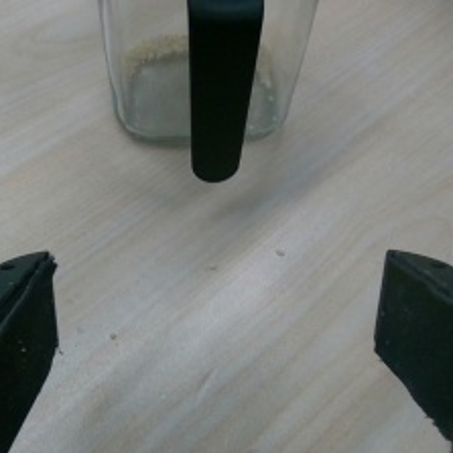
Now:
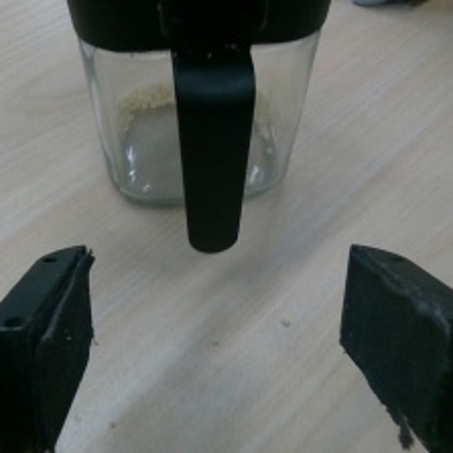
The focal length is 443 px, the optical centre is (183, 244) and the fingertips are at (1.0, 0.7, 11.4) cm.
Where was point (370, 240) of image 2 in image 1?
[365, 183]
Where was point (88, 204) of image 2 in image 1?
[93, 140]
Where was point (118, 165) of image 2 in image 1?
[126, 105]
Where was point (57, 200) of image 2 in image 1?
[64, 136]
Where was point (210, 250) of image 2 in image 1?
[212, 179]
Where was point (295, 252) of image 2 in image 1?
[292, 191]
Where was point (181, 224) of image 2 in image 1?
[184, 160]
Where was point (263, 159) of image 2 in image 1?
[264, 105]
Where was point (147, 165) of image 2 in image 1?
[153, 107]
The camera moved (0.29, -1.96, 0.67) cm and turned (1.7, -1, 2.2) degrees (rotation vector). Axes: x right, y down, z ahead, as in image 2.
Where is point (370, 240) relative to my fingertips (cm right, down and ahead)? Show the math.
In image 1: (365, 183)
Lens distortion: small
With the camera's turn undone = (365, 183) rotated by (-1.7, 1, -2.2) degrees = (371, 189)
Disparity in y = 189 - 240 = -51 px
Pixels from centre = 189 - 244 = -55 px
Depth = (focal length · move down - pixels from centre · move ahead) / disparity = (443 · (-1.96) - (-55) · 0.67) / (-51) = (-868.28 - (-36.85)) / (-51) = -831.43 / (-51) = 16.3 cm
Right of the camera = (x - centre x) · depth / focal length = (370 - 183) · 16.3 / 443 = 6.9 cm
Down from the camera = (y - centre y) · depth / focal length = (240 - 244) · 16.3 / 443 = -0.1 cm
From the fingertips = (right, down, depth) - fingertips = (6.9, -0.1, 16.3) - (1.0, 0.7, 11.4) = (5.9, -0.8, 4.9) cm
Would the fingertips close on that exact spot? no
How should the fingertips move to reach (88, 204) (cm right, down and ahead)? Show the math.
In image 1: (93, 140)
Lens distortion: small
With the camera's turn undone = (93, 140) rotated by (-1.7, 1, -2.2) degrees = (98, 157)
Disparity in y = 157 - 204 = -47 px
Pixels from centre = 157 - 244 = -87 px
Depth = (focal length · move down - pixels from centre · move ahead) / disparity = (443 · (-1.96) - (-87) · 0.67) / (-47) = (-868.28 - (-58.29)) / (-47) = -809.99 / (-47) = 17.2 cm
Right of the camera = (x - centre x) · depth / focal length = (88 - 183) · 17.2 / 443 = -3.7 cm
Down from the camera = (y - centre y) · depth / focal length = (204 - 244) · 17.2 / 443 = -1.6 cm
From the fingertips = (right, down, depth) - fingertips = (-3.7, -1.6, 17.2) - (1.0, 0.7, 11.4) = (-4.7, -2.3, 5.8) cm
Would the fingertips close on that exact spot? no
